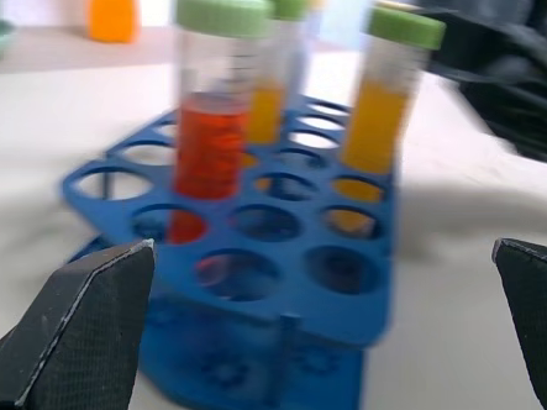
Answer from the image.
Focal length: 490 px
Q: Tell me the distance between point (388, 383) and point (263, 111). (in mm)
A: approximately 144 mm
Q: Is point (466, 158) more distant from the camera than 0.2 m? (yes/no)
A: yes
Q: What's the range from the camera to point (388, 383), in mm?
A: approximately 183 mm
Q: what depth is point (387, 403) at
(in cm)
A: approximately 17.4 cm
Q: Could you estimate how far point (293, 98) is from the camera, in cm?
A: approximately 31.5 cm
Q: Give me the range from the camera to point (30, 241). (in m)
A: approximately 0.226 m
